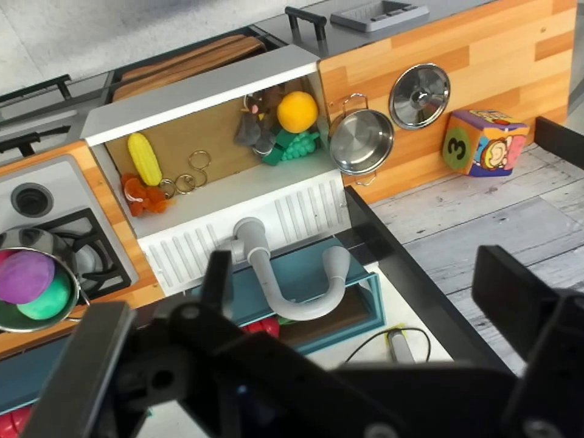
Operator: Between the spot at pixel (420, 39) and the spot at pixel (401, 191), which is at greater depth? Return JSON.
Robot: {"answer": "spot at pixel (401, 191)"}
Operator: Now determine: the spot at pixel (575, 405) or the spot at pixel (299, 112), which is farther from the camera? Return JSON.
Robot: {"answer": "spot at pixel (299, 112)"}
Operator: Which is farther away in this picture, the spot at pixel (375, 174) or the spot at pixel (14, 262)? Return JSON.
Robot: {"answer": "spot at pixel (375, 174)"}
